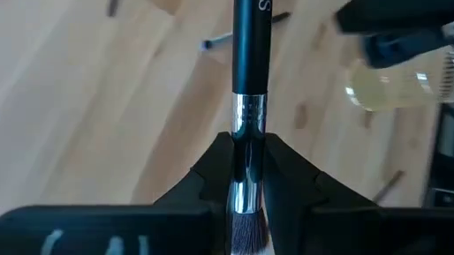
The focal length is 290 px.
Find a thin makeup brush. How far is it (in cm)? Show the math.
Location: (245, 138)
Edge pixels: (233, 96), (266, 97)
Span in pixels = √((266 - 233)² + (97 - 96)²) = 33 px
Actual span ≈ 1.1 cm
Distance = focal length × actual span / span in pixels = 290 × 1.1 / 33 = 9.7 cm
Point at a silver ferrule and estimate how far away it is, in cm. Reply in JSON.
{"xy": [250, 104], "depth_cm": 9.4}
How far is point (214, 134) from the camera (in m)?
0.31
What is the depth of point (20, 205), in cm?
23.5
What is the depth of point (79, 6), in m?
0.28
